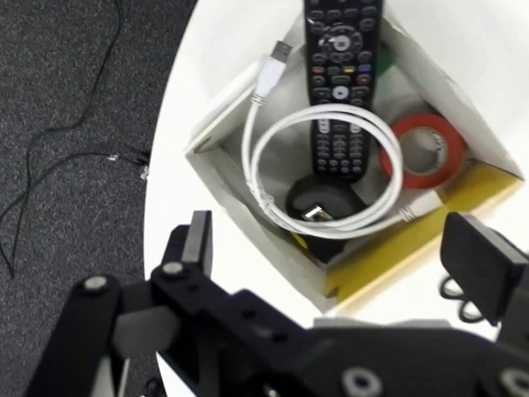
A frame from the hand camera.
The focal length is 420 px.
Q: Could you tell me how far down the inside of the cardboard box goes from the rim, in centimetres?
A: 9.5
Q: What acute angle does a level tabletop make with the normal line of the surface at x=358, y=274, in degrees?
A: 1
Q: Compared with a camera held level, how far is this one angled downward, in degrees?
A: 73
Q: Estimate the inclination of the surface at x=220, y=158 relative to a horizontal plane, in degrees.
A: 89
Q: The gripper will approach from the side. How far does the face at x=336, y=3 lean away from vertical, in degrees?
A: 56
